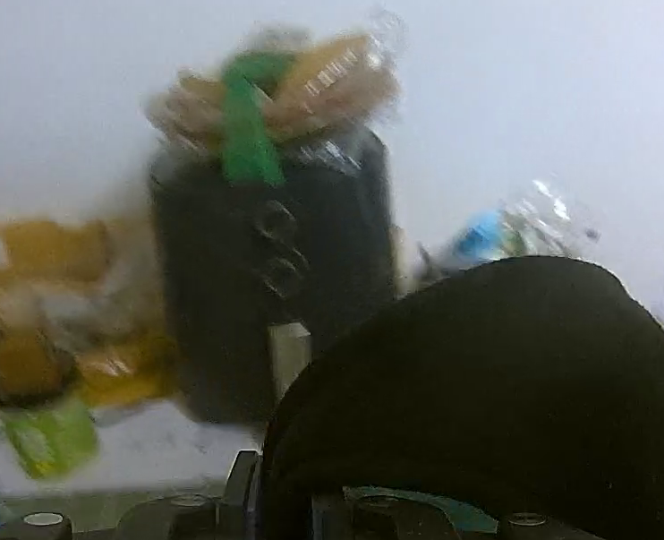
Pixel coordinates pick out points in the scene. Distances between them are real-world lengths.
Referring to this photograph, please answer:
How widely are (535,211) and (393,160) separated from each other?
0.221 metres

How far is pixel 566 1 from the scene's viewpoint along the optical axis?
85.4 cm

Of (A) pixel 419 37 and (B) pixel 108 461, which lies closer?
(B) pixel 108 461

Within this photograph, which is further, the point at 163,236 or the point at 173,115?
the point at 163,236

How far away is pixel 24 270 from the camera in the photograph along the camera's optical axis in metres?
0.919

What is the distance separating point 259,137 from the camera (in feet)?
1.556

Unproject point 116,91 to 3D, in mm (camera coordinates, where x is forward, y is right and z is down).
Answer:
(861, -292, -249)

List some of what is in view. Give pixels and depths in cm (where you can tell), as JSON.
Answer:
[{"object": "black hat", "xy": [508, 428]}, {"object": "air fryer", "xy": [273, 276], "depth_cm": 59.0}]

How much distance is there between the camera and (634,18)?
86.7 centimetres

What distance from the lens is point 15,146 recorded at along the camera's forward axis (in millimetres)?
876

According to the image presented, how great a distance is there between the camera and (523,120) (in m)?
0.923

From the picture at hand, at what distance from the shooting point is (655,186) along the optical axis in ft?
3.208

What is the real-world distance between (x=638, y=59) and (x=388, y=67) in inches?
21.32

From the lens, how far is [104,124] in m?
0.878

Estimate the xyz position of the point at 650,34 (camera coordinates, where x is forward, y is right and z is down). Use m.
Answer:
(0.878, 0.481, -0.358)

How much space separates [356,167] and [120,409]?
1.270 ft

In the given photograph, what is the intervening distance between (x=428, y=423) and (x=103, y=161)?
87.6 cm

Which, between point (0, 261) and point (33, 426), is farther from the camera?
point (0, 261)
